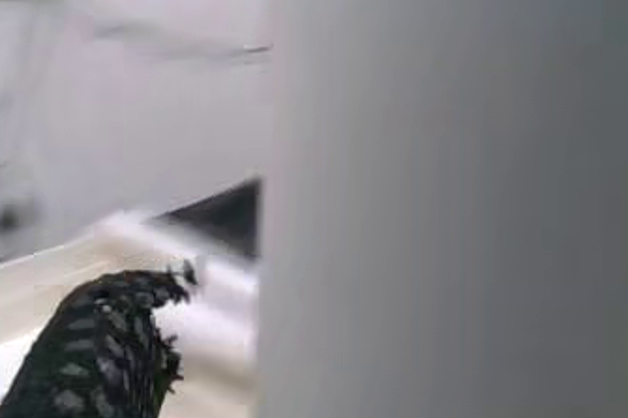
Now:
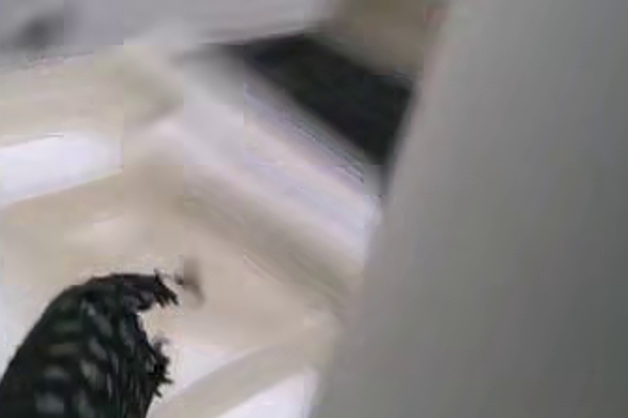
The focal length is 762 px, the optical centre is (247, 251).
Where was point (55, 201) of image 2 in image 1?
hidden
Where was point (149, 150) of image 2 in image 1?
hidden
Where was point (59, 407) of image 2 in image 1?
on the gripper
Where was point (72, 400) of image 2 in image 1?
on the gripper
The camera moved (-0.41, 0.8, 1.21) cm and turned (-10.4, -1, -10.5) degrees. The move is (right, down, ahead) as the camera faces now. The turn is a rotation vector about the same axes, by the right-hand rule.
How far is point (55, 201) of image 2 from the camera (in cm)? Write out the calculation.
In image 1: hidden, so can't triangulate
Depth ≈ 45.6 cm
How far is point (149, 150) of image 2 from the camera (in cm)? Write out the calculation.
In image 1: hidden, so can't triangulate
Depth ≈ 48.8 cm
